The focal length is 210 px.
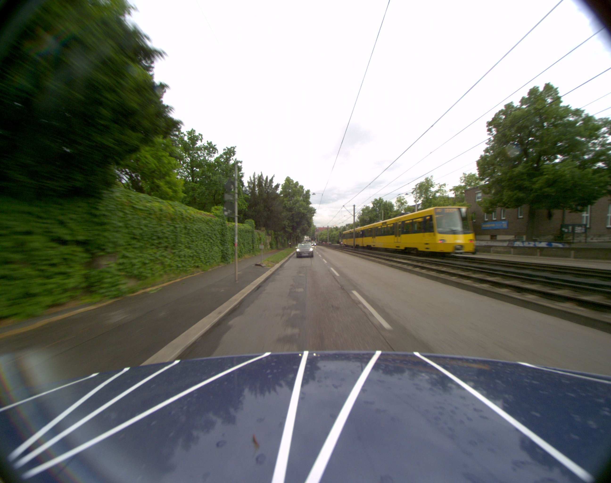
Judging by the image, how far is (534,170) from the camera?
2374 cm

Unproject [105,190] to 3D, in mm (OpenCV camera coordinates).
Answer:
(-4382, -1169, 4679)

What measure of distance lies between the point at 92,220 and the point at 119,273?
5.28 ft

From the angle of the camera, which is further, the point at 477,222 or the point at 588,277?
the point at 477,222

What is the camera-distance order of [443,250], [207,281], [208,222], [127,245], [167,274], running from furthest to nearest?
[443,250] → [208,222] → [207,281] → [167,274] → [127,245]

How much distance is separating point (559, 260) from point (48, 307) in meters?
26.0

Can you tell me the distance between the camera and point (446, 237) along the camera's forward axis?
42.9ft

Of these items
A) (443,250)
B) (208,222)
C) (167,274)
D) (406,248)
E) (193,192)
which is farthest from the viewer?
(193,192)

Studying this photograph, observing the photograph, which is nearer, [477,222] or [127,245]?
[127,245]

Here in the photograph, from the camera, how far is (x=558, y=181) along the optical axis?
18.8 meters

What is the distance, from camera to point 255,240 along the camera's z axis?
852 inches

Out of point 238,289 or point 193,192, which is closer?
point 238,289

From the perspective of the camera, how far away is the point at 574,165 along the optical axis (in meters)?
18.1

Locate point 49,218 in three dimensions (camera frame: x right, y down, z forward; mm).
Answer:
(-4977, -491, 4159)

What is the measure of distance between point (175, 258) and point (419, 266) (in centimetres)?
1249

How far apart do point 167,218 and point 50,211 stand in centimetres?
364

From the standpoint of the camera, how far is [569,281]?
7114 millimetres

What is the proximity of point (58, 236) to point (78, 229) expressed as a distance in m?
0.43

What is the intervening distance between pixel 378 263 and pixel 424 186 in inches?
1521

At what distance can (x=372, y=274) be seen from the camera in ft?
33.0

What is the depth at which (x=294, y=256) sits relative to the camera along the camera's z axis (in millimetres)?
23936

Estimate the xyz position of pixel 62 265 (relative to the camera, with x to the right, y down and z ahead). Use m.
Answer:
(-4.98, 0.45, 4.38)

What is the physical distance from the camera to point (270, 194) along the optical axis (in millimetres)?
29897
